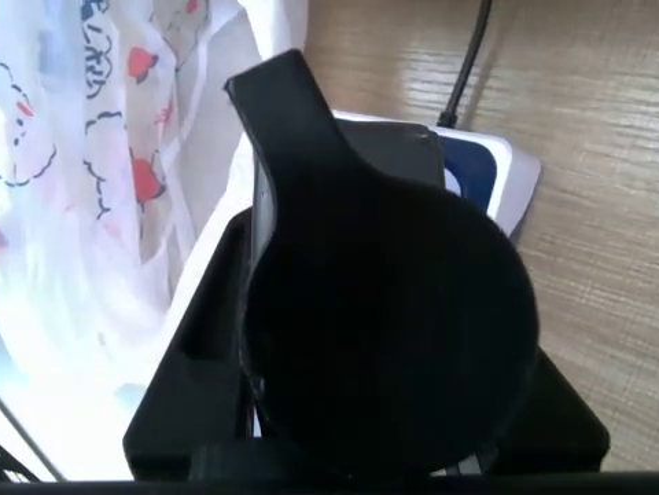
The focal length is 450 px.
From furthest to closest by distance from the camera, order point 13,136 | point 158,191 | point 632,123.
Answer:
point 158,191
point 13,136
point 632,123

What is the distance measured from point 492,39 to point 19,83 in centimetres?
26.9

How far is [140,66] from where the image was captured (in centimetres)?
33.2

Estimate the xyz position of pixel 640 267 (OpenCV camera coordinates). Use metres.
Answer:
(0.122, 0.008, 0.188)

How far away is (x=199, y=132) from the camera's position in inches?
12.44

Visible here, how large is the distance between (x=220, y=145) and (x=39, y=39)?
0.128 meters

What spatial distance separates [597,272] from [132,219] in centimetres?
29.7

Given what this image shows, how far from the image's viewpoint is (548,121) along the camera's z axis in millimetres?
206

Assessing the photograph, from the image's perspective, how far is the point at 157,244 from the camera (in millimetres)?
325

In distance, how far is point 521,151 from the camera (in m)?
0.197

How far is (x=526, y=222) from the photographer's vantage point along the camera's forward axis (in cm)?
20.9

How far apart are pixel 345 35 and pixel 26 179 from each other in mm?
218

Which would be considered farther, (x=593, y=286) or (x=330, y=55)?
(x=330, y=55)

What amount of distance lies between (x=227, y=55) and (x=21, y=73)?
12.8cm

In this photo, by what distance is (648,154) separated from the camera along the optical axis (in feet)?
0.616

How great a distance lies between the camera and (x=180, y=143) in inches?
12.88

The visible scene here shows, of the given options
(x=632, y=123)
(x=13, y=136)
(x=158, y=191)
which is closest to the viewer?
(x=632, y=123)

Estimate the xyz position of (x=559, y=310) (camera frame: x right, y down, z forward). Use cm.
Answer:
(9.8, 2.7, 20.1)

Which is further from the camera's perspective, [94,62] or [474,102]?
[94,62]

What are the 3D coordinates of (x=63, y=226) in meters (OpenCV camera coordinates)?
(-0.182, -0.015, 0.293)

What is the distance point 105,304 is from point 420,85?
0.253 meters

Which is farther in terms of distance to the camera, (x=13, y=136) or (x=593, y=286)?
(x=13, y=136)

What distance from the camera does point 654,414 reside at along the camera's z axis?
18.4 centimetres
